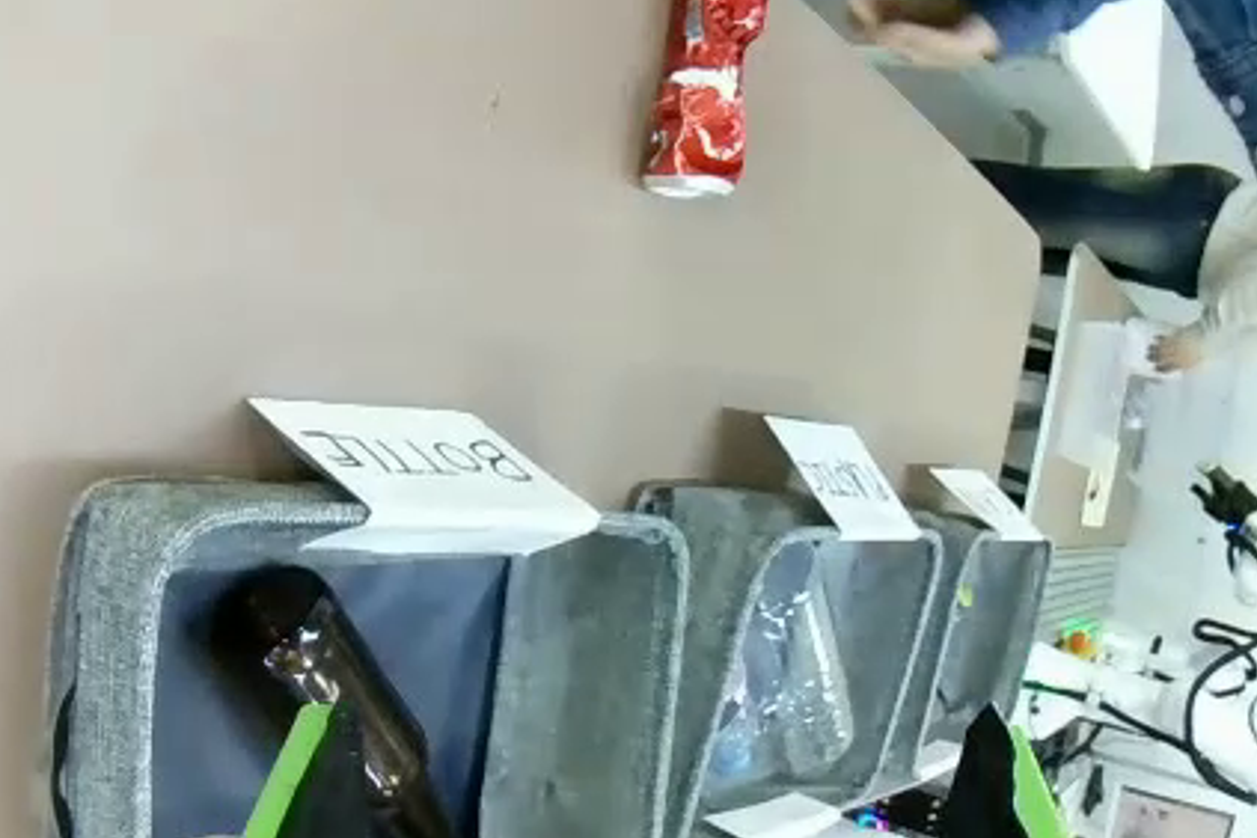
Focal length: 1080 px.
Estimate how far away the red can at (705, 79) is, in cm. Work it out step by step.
Physical size ≈ 4.6 cm
Endpoints: (662, 73), (744, 86)
Apparent size = √((744 − 662)² + (86 − 73)²) = 83 px
Distance from the camera = focal length × physical size / apparent size = 1080 × 4.6 / 83 = 59.9 cm
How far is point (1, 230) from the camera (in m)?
0.333
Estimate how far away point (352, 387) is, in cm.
46.9
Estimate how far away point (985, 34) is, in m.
0.691
